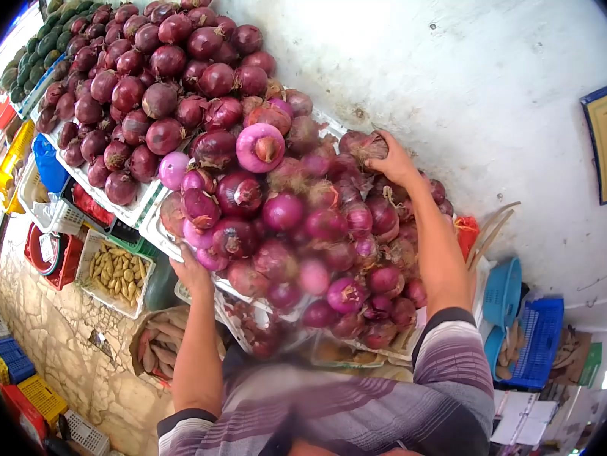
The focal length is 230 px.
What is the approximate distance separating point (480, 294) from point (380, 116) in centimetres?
98.8

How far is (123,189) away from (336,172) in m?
0.53

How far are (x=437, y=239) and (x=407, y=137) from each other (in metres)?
0.41

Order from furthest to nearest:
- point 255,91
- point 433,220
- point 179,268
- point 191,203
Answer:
point 255,91, point 179,268, point 433,220, point 191,203

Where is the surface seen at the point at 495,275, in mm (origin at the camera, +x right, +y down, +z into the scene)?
(960, 251, 860)

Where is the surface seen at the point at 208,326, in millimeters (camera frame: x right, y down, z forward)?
(-193, 199, 414)

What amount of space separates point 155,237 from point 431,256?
57.8 cm

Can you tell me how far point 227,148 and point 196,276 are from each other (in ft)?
0.88

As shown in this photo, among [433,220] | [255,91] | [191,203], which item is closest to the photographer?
[191,203]

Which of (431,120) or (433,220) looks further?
(431,120)

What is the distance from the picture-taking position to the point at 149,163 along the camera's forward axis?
0.42 m

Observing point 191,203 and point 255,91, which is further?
point 255,91

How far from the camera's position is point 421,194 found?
428 mm

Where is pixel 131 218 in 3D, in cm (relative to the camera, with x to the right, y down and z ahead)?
(-39.8, -1.7, 43.0)

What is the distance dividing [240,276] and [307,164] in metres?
0.31

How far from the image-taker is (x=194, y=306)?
419 mm

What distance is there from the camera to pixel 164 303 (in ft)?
3.48

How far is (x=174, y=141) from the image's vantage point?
1.325 ft

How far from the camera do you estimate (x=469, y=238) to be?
76.2 centimetres

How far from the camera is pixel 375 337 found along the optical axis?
0.57 m

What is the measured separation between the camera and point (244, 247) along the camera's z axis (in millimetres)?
433

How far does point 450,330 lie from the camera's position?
10.14 inches
